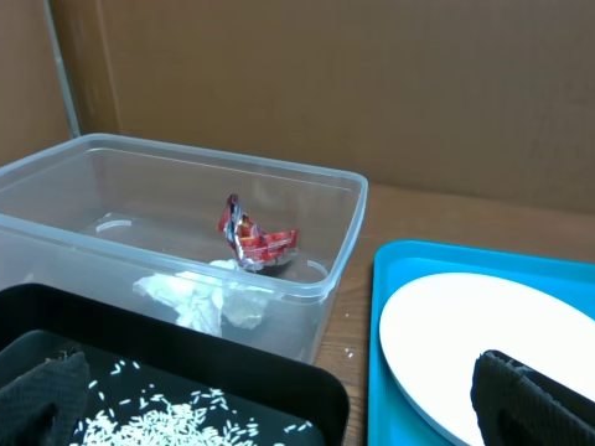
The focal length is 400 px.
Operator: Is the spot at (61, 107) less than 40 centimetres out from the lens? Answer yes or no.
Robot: no
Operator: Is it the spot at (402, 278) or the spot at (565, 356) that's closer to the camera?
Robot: The spot at (565, 356) is nearer the lens.
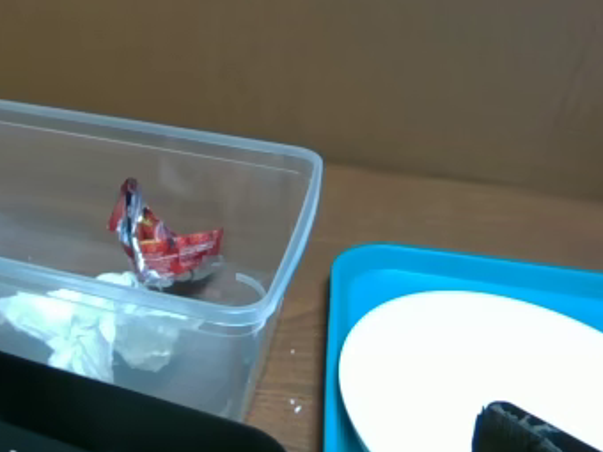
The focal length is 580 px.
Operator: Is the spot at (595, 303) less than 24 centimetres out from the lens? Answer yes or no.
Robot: no
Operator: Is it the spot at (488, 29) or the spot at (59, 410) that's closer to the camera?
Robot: The spot at (59, 410) is nearer the lens.
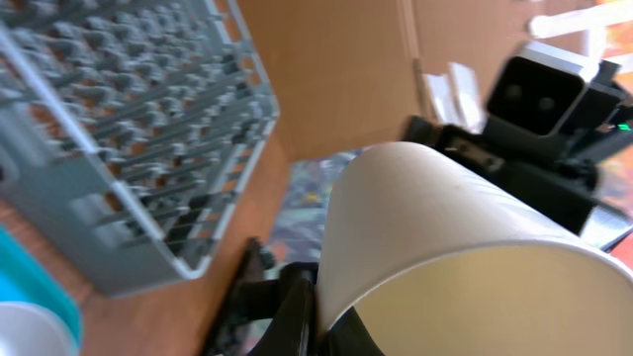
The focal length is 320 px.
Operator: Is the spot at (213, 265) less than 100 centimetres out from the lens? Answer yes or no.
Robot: yes
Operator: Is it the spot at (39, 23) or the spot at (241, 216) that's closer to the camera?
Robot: The spot at (39, 23) is nearer the lens.
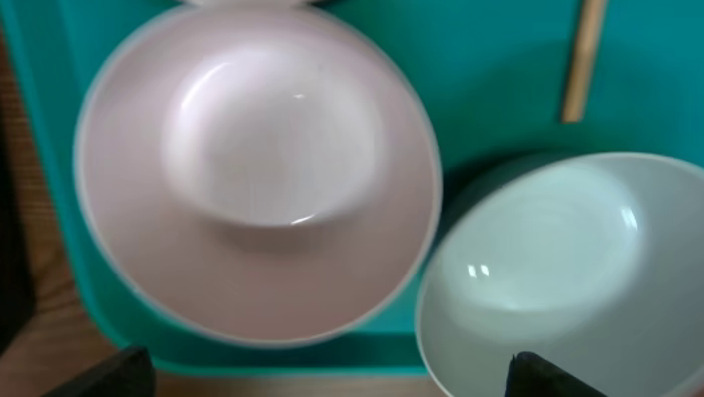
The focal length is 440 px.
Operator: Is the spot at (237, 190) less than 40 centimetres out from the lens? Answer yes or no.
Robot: yes
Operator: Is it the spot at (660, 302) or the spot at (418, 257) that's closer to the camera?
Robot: The spot at (418, 257) is nearer the lens.
